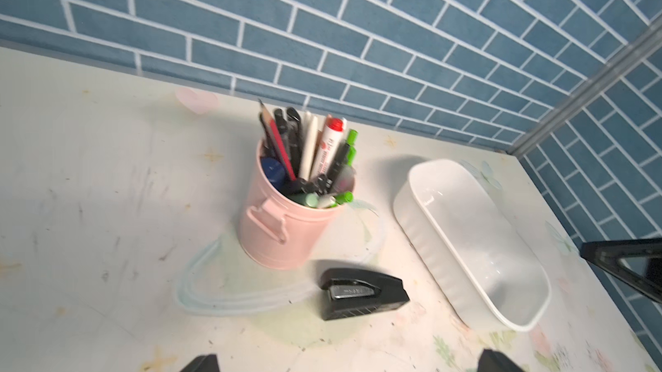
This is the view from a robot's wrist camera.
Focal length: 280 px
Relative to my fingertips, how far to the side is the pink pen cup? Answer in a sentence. The side-to-side move that centers the gripper on the pink pen cup is 2.3 in to the left.
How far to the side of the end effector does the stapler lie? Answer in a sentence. The left-right offset of the stapler with respect to the end effector is 0.6 in to the right.
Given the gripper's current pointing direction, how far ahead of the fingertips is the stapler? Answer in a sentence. Counting only the direction the gripper points, the stapler is ahead of the jaw tips by 6.9 in.
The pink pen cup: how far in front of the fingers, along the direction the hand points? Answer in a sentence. The approach-axis offset between the TCP and the pink pen cup is 5.8 in.
